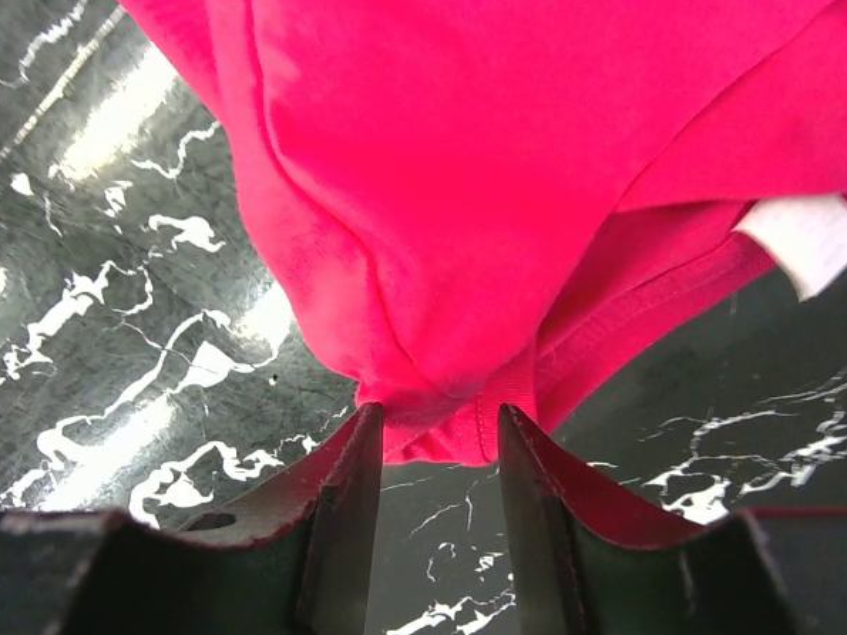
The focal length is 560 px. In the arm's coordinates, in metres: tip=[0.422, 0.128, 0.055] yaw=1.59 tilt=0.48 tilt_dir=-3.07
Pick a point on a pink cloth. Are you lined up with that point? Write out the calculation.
Pink cloth: at (494, 191)
Going straight down, the gripper lands at: (439, 407)
Error right in the picture: about 0.014 m
Error up in the picture: about 0.057 m
Picture right, in the arm's axes = (cos(yaw), sin(yaw)) = (cos(1.59), sin(1.59)) = (-0.019, 1.000)
Picture up, in the arm's axes = (-sin(yaw), cos(yaw)) = (-1.000, -0.019)
Move = error right * picture right + error up * picture up = 0.014 * (-0.019, 1.000) + 0.057 * (-1.000, -0.019) = (-0.057, 0.013) m
Goal = tip + move = (0.422, 0.128) + (-0.057, 0.013) = (0.365, 0.141) m
Distance to move = sqrt((-0.057)^2 + 0.013^2) = 0.058 m
Lined up (within 0.02 m)? 0.058 >= 0.02, so no
